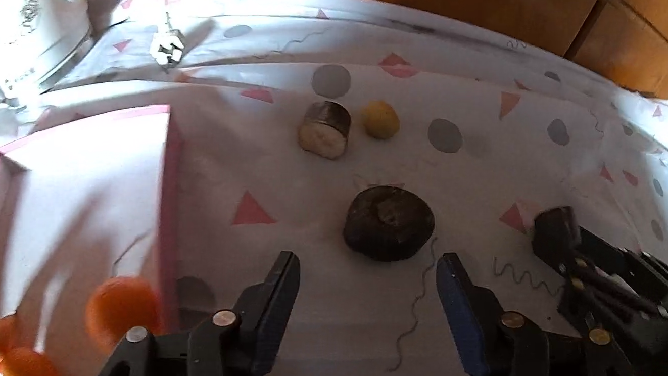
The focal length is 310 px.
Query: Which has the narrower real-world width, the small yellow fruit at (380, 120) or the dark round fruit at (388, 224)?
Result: The small yellow fruit
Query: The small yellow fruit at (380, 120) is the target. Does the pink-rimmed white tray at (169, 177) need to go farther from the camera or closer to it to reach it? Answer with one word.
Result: Farther
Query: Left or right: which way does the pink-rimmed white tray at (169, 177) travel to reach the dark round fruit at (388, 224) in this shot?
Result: Right
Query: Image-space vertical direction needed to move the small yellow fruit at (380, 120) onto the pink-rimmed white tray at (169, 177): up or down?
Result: Down
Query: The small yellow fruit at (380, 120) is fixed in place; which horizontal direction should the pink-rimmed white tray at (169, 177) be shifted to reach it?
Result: Right
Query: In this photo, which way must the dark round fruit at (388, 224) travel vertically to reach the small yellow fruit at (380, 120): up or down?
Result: Up
